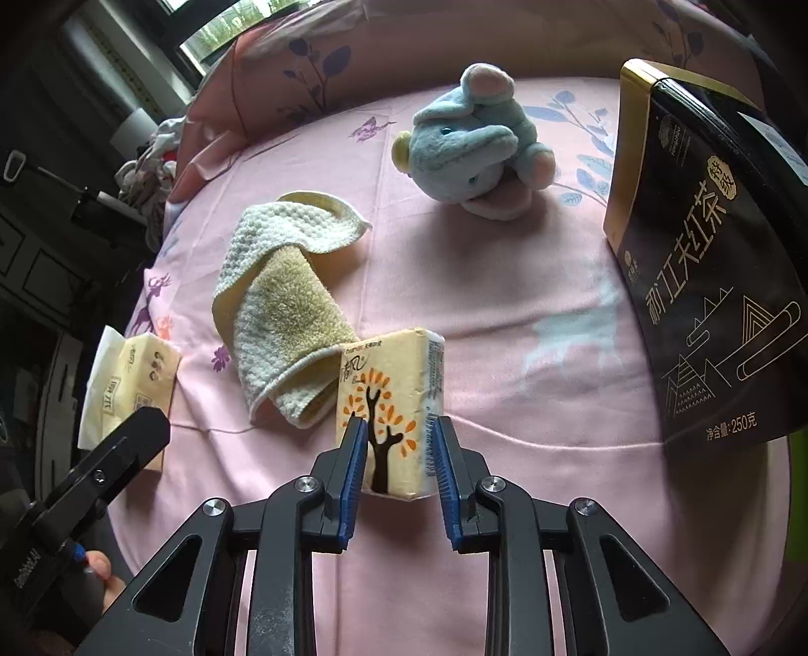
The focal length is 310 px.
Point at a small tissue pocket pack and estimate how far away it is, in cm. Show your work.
Location: (392, 404)
Edges: (385, 497), (393, 332)
Size in pixels = sqrt((393 - 385)^2 + (497 - 332)^2) = 165 px
True size ≈ 6.7 cm
Depth = focal length * true size / size in pixels = 310 * 6.7 / 165 = 12.6 cm
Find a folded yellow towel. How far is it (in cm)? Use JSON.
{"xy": [283, 313], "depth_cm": 16.9}
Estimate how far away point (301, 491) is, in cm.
7.5
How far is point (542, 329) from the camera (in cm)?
15.1
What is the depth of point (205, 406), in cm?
19.7
